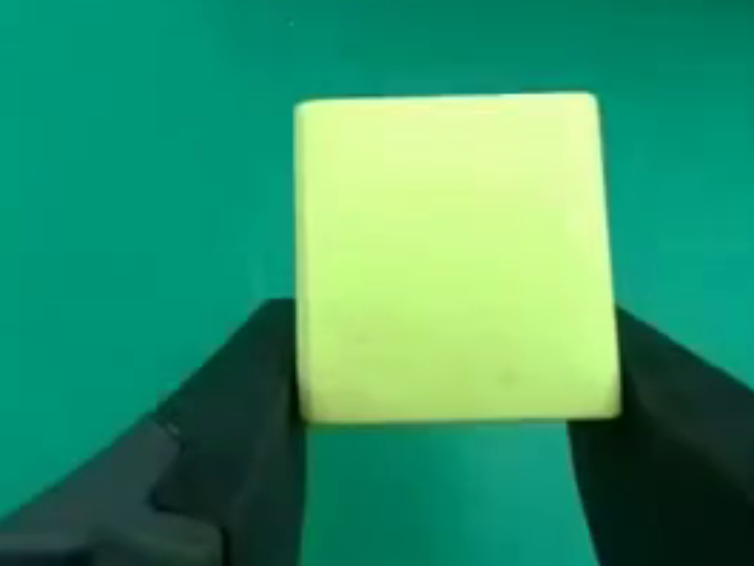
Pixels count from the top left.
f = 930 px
For the pale yellow cube at pixel (456, 305), the width is 2.9 centimeters.
Judging by eye, the pale yellow cube at pixel (456, 305) is 8.5 centimeters from the camera.
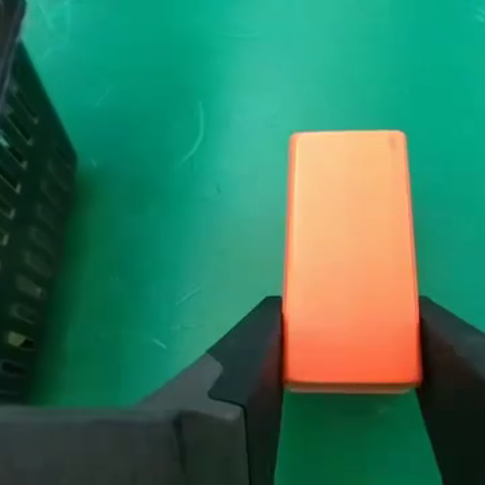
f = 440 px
For the salmon-orange bar block, the width is 2.8 centimeters.
Judging by eye, the salmon-orange bar block is 9.5 centimeters from the camera.
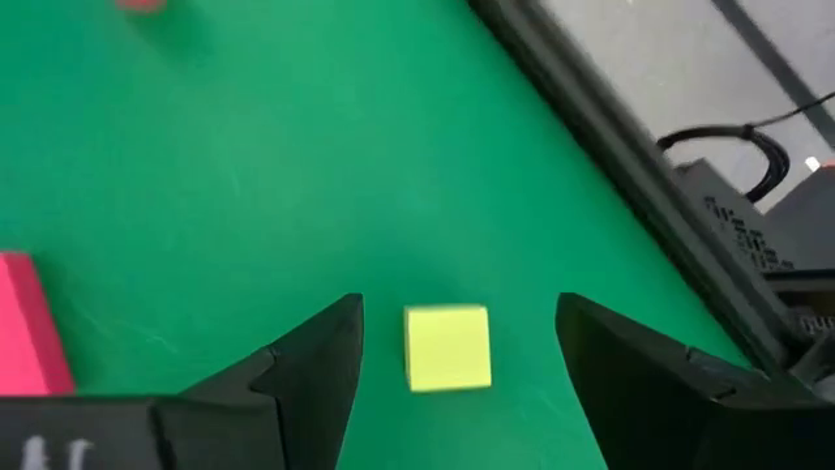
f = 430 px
Judging by eye, the pink-red block at pixel (33, 363) is 15.8 centimeters from the camera.
